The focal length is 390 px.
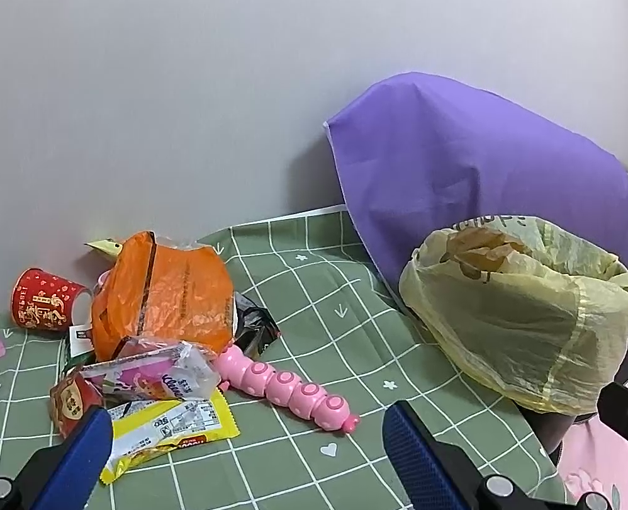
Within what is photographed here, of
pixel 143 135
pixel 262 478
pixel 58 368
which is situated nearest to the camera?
pixel 262 478

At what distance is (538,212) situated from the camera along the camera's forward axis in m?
0.64

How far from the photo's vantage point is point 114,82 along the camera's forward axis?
40.1 centimetres

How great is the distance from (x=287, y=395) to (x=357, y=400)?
2.52 inches

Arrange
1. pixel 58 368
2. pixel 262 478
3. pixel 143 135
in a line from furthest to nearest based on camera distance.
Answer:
pixel 143 135, pixel 58 368, pixel 262 478

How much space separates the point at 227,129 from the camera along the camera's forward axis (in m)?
0.49

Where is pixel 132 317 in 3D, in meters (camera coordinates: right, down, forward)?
(-0.158, 0.052, 0.310)

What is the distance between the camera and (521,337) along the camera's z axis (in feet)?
1.09

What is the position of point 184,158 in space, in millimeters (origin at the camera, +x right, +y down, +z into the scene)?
(-164, -129, 476)

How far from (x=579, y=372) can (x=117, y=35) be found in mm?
630

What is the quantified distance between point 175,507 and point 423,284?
308 millimetres

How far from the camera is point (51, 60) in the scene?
350 mm

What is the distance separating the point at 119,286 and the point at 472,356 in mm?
348

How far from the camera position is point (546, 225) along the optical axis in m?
0.45

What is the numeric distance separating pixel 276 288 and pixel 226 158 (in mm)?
193

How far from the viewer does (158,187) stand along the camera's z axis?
1.531 ft

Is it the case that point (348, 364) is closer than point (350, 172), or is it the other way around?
point (348, 364)

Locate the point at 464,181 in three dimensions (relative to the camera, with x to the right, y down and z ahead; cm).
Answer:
(22.3, -11.3, 53.7)

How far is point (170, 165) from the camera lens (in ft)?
1.54

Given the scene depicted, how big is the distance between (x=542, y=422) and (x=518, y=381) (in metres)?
0.08

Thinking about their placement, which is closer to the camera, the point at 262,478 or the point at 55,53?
the point at 262,478

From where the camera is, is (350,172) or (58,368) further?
(350,172)

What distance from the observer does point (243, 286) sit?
45.1 cm
